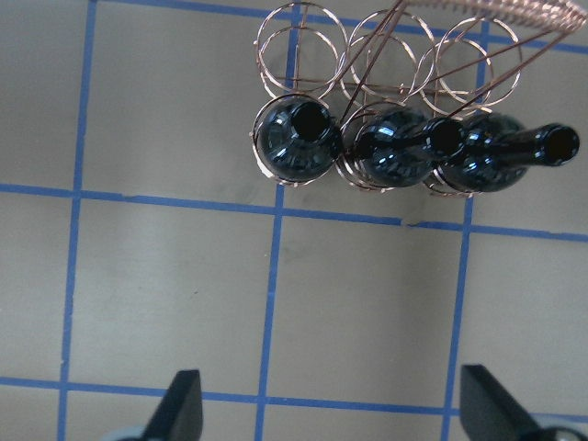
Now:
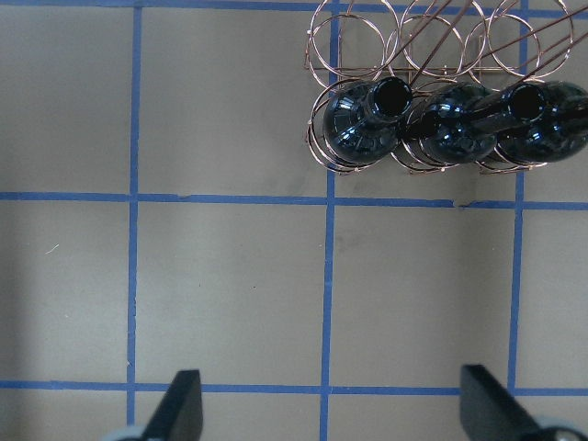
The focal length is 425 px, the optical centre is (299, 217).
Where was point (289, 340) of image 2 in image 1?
[228, 348]
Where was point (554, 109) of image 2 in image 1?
[487, 141]
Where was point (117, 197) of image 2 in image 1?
[59, 192]
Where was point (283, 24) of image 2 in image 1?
[241, 28]
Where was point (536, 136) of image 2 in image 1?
[472, 166]
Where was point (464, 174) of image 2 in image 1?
[413, 193]
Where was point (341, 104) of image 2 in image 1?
[277, 119]
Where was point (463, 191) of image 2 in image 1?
[412, 210]
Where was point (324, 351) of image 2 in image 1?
[263, 361]
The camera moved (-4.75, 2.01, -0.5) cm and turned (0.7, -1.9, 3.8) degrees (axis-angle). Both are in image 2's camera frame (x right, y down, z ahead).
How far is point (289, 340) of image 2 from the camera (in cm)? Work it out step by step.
Same point in image 1: (228, 348)
Lens distortion: small
Corrected for the turn = (228, 348) rotated by (-0.7, 1.9, -3.8) degrees = (251, 357)
Parallax in x = 251 - 289 = -38 px
Pixels from centre = 251 - 299 = -48 px
Depth = (focal length * move right - pixels from centre * move ahead) / parallax = (425 * (-4.75) - (-48) * (-0.5)) / (-38) = (-2018.75 - 24) / (-38) = -2042.75 / (-38) = 53.8 cm
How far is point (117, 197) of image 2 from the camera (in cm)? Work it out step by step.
Same point in image 1: (59, 192)
Lens distortion: small
Corrected for the turn = (59, 192) rotated by (-0.7, 1.9, -3.8) degrees = (76, 213)
Parallax in x = 76 - 117 = -41 px
Pixels from centre = 76 - 299 = -223 px
Depth = (focal length * move right - pixels from centre * move ahead) / parallax = (425 * (-4.75) - (-223) * (-0.5)) / (-41) = (-2018.75 - 111.5) / (-41) = -2130.25 / (-41) = 52.0 cm
